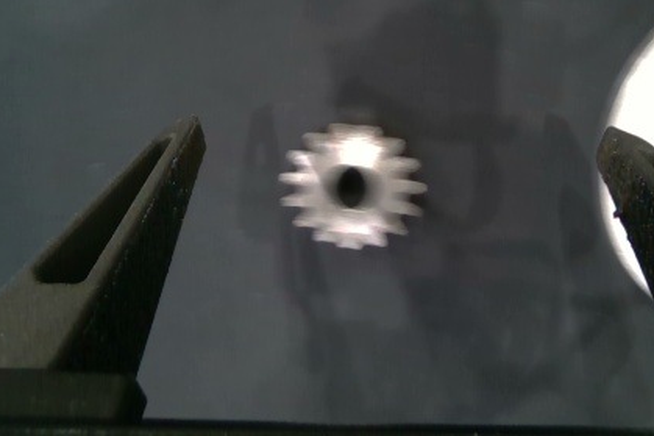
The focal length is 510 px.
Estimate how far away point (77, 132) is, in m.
0.192
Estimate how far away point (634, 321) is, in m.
0.193
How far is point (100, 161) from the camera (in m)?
0.194
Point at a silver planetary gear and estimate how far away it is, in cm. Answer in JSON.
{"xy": [350, 180], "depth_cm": 16.9}
